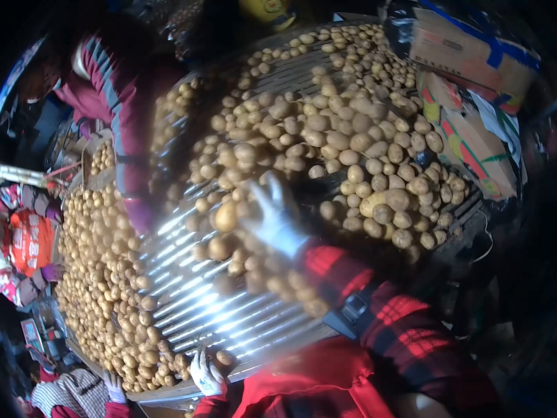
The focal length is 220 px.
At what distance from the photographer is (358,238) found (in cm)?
46.6

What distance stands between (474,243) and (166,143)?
1779 mm

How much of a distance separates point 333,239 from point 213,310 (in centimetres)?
37.3

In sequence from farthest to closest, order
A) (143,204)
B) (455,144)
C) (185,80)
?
(185,80), (143,204), (455,144)

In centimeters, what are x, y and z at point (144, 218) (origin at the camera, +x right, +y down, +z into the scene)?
(-43.0, 1.9, 59.1)

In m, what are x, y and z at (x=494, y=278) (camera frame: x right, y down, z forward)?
(1.659, 0.480, 0.937)

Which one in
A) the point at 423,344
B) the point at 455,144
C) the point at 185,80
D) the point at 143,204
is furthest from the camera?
the point at 185,80

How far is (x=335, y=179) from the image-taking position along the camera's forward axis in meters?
0.54

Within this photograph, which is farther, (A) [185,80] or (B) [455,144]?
(A) [185,80]

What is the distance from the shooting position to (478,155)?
35.1 centimetres

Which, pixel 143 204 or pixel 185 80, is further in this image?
pixel 185 80

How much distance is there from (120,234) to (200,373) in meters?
0.49

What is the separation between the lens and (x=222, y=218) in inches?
19.04

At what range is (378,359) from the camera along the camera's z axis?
0.20 metres

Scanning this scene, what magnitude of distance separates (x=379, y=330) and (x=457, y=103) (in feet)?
1.76

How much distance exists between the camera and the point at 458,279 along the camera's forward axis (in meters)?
0.96

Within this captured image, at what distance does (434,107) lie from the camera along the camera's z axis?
404 millimetres

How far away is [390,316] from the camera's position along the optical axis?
0.796 feet

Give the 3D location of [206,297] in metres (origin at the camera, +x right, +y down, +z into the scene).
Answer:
(-0.203, 0.238, 0.533)

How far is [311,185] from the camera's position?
1.764 feet

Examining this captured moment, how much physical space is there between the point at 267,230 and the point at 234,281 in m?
0.21

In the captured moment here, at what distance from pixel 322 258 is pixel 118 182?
517mm
